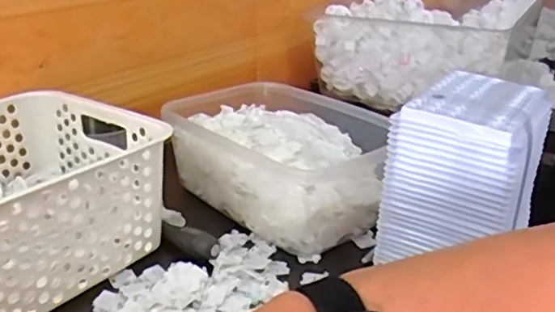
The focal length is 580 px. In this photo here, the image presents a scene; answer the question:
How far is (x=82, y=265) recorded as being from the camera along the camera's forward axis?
458 millimetres

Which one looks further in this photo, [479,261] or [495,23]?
[495,23]

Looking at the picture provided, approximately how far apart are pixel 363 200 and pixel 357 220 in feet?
0.08

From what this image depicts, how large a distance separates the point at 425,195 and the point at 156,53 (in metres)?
0.41

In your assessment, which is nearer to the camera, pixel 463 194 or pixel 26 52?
pixel 463 194

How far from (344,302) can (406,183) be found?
0.22 metres

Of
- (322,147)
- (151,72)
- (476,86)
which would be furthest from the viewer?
(151,72)

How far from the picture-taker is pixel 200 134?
561mm

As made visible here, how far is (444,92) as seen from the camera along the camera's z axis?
0.47m

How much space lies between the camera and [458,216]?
17.63 inches

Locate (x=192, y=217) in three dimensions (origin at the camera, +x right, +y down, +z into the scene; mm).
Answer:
(-88, 63, 600)

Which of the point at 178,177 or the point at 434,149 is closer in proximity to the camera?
the point at 434,149

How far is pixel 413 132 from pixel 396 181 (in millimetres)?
44

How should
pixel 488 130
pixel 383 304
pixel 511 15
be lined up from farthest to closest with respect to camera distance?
pixel 511 15 → pixel 488 130 → pixel 383 304

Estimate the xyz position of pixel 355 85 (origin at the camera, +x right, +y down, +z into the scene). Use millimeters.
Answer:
(116, -105, 862)

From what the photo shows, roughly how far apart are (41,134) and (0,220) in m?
0.23

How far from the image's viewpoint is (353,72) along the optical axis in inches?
33.44

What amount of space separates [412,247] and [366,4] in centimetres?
59.3

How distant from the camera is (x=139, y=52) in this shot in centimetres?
70.6

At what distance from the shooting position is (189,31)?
0.75 metres

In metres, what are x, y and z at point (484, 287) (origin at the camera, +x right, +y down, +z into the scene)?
(0.089, 0.057, 0.251)

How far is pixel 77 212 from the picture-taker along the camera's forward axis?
432mm

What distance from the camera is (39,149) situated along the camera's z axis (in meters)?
0.60
